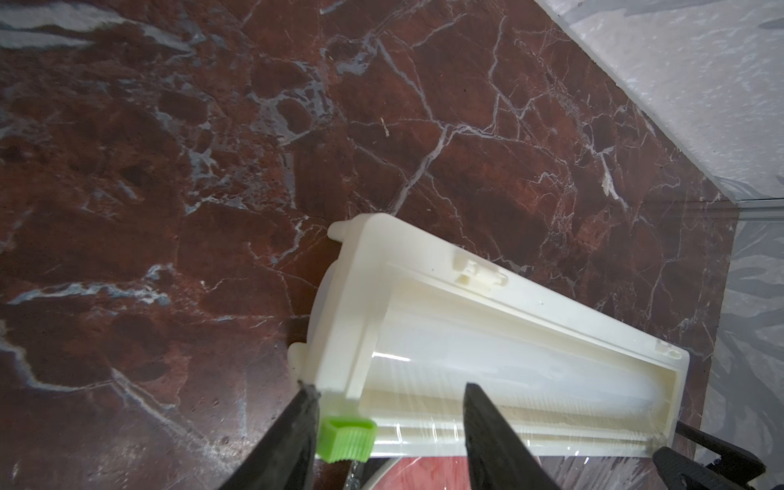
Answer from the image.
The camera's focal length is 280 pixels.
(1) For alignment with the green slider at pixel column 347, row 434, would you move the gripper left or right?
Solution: Easy: left.
